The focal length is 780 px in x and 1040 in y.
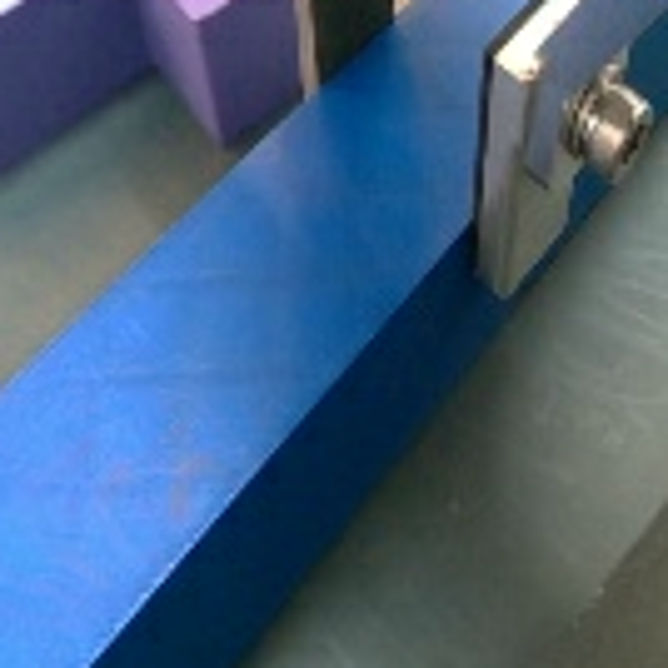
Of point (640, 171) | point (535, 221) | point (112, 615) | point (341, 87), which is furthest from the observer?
point (640, 171)

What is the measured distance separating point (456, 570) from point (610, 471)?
34mm

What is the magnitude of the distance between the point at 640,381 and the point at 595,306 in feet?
0.054

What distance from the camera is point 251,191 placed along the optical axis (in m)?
0.145

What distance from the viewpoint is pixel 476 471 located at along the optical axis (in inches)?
5.98

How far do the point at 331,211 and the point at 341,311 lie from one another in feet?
0.057

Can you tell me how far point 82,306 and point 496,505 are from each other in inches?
3.84

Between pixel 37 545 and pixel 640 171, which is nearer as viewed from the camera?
pixel 37 545

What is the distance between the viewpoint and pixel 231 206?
144 mm

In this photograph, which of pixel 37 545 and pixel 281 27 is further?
pixel 281 27

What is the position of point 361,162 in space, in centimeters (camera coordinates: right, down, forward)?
(0.5, -2.4, 14.7)

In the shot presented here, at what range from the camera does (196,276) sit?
13.9cm

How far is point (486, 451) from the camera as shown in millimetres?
154

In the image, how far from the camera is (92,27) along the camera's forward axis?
195 millimetres

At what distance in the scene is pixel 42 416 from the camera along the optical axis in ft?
0.424

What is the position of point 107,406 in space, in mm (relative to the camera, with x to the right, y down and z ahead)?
(-37, 9, 129)

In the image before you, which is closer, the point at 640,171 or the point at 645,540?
the point at 645,540

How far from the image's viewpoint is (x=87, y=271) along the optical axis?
0.183 m

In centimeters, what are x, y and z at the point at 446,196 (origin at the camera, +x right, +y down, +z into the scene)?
(2.1, -1.9, 14.1)

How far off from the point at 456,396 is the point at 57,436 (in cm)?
7.7

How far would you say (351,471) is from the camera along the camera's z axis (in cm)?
14.5

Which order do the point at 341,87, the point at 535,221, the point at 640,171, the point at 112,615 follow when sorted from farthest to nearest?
the point at 640,171 → the point at 341,87 → the point at 535,221 → the point at 112,615

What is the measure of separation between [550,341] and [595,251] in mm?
22
